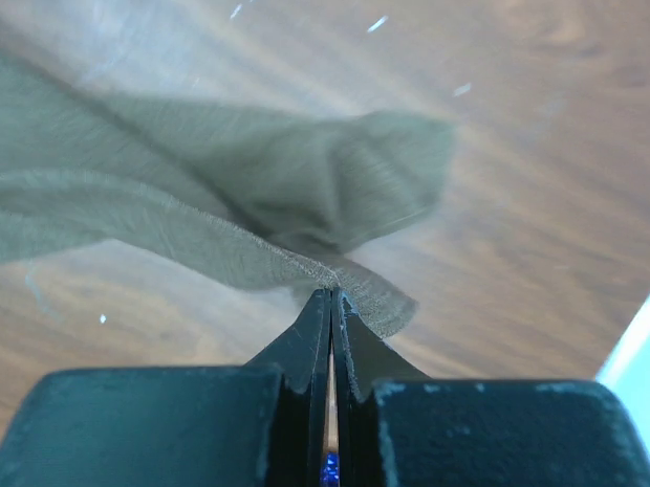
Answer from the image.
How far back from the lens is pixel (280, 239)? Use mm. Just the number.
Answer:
326
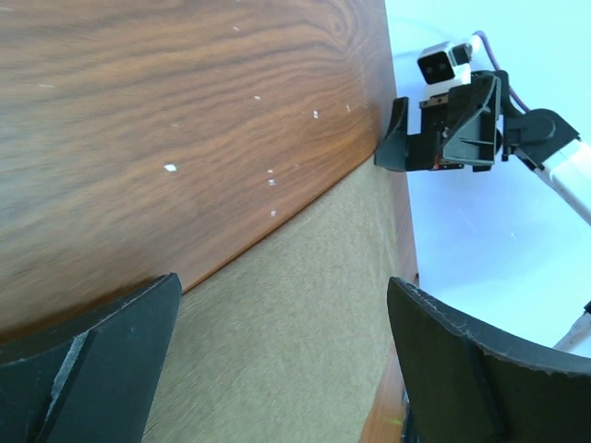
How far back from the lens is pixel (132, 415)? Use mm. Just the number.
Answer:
107
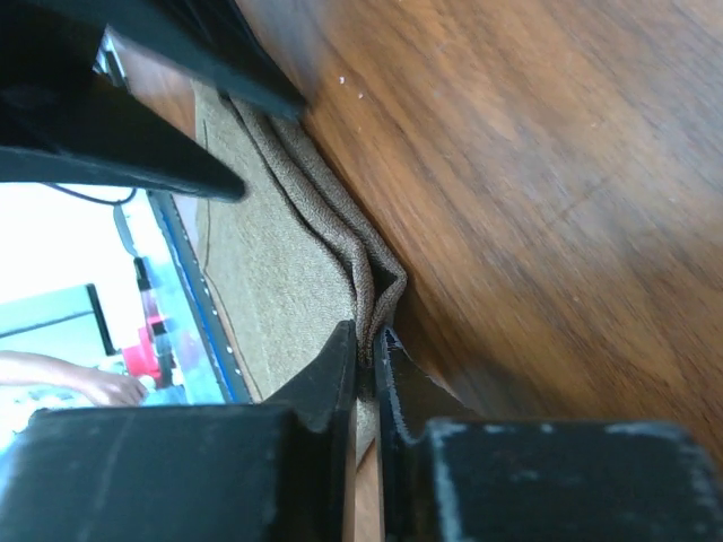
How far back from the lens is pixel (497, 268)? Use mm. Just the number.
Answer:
111
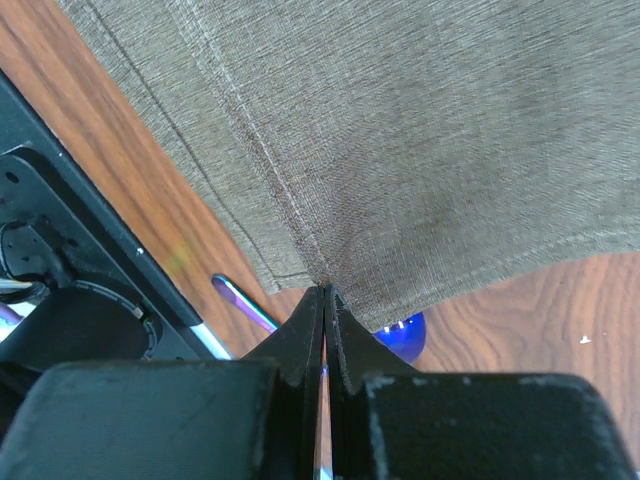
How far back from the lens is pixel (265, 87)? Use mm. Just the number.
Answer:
148
